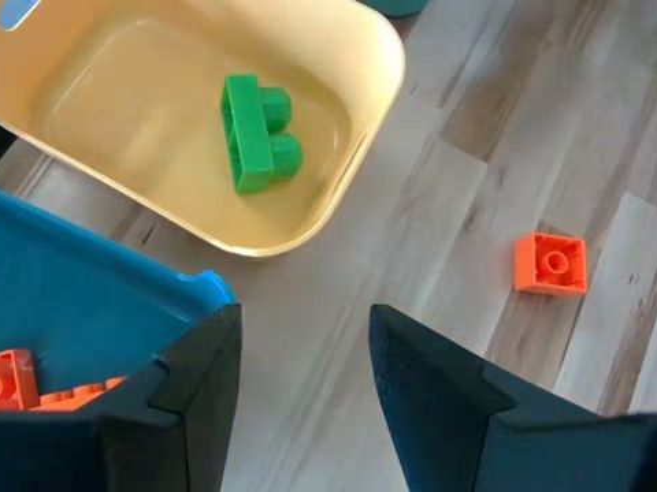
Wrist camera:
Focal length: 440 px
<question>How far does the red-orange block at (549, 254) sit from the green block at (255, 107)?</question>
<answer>19.5 cm</answer>
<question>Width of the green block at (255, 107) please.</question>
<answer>3.8 cm</answer>
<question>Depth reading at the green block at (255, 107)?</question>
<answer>25.9 cm</answer>
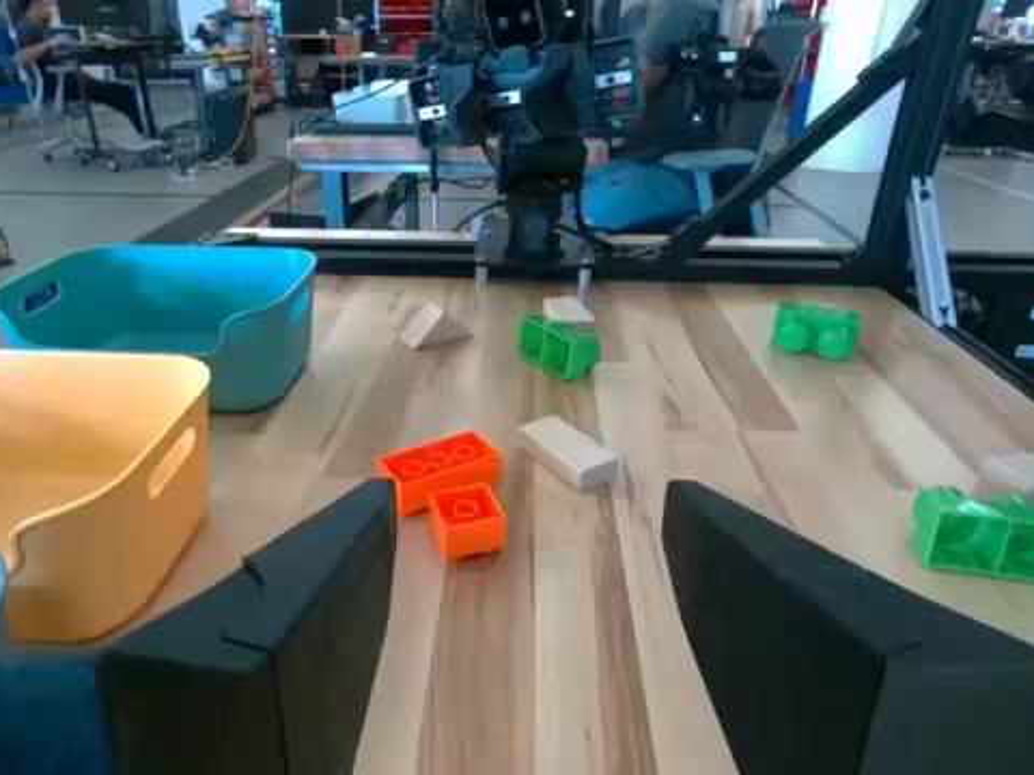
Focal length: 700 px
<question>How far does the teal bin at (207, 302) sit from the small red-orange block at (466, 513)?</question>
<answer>34.6 cm</answer>
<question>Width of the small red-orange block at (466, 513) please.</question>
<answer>3.8 cm</answer>
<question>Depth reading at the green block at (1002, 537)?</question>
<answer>33.0 cm</answer>
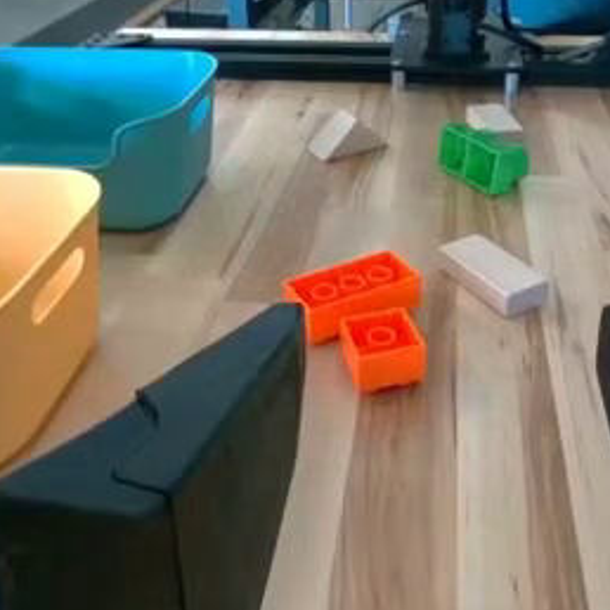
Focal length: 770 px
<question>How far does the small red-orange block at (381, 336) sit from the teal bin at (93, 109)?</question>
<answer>34.6 cm</answer>
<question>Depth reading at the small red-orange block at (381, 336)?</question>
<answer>36.0 cm</answer>
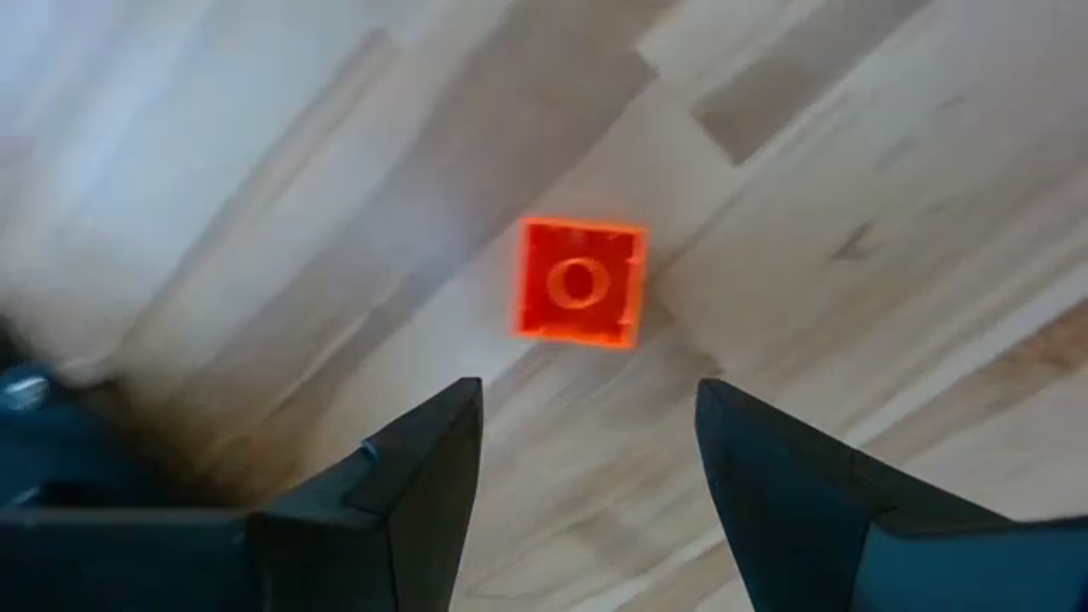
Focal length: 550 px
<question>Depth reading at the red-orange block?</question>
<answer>14.6 cm</answer>
